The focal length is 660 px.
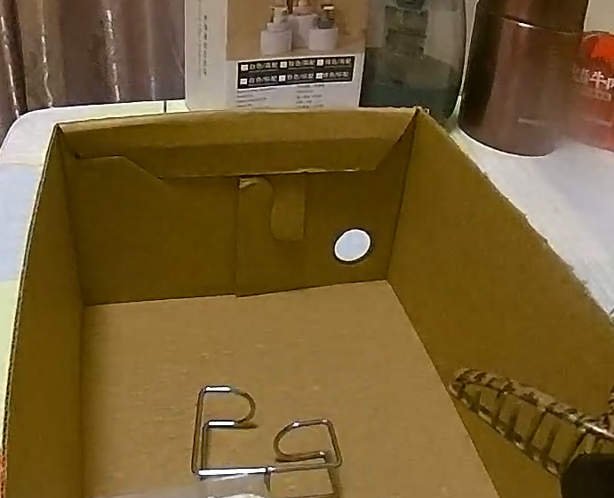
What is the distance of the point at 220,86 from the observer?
0.56 m

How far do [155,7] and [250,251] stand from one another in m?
1.15

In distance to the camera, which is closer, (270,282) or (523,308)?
(523,308)

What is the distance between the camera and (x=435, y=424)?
351 millimetres

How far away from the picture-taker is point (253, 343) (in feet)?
1.29

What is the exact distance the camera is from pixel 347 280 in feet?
1.46

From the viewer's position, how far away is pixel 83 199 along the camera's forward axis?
14.27 inches

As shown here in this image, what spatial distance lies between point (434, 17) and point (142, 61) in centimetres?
98.9

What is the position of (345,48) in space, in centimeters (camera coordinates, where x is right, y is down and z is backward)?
(3.6, -18.0, -57.3)

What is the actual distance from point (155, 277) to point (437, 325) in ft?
0.57

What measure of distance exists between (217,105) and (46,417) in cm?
39.5

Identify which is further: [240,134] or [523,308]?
[240,134]

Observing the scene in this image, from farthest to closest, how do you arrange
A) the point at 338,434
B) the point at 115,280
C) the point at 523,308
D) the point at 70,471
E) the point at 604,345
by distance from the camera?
the point at 115,280, the point at 338,434, the point at 523,308, the point at 70,471, the point at 604,345

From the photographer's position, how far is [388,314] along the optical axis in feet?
1.39

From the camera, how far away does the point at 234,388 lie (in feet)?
1.17

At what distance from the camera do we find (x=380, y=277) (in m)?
0.45

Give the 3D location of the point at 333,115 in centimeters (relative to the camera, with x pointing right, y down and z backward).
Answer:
(1.6, -7.6, -37.0)

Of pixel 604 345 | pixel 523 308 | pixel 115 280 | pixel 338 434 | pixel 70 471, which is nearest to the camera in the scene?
pixel 604 345

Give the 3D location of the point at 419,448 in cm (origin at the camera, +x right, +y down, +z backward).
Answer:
(6.1, 10.4, -33.6)

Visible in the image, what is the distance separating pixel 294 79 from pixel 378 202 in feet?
0.67

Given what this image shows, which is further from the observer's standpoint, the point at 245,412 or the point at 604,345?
the point at 245,412

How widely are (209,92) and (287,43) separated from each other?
0.287 ft

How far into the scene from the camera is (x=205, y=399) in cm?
35.2
